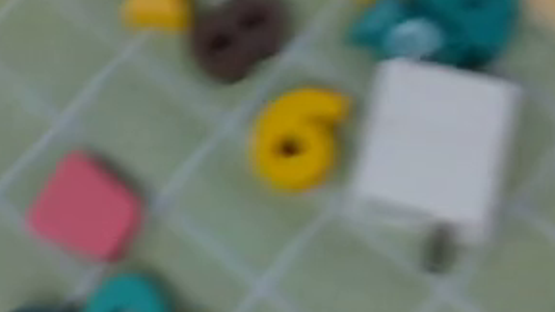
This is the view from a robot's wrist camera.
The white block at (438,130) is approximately 5 cm in width.
